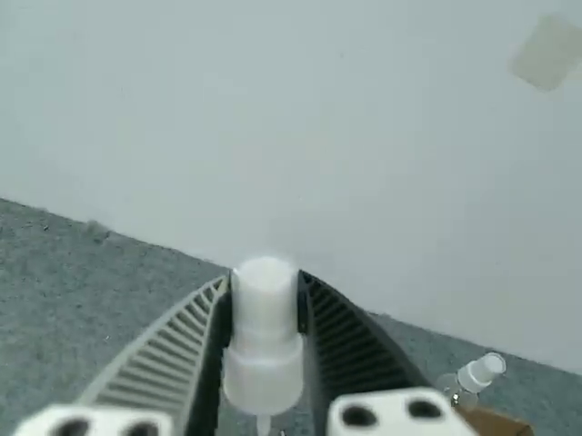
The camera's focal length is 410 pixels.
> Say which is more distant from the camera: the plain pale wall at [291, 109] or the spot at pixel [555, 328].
the spot at pixel [555, 328]
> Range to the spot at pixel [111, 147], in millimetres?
498mm
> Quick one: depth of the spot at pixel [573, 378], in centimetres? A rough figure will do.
62cm
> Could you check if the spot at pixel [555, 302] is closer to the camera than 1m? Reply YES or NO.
YES
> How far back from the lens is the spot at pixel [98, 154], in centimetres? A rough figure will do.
50cm
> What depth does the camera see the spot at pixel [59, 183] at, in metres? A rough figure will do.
0.53m
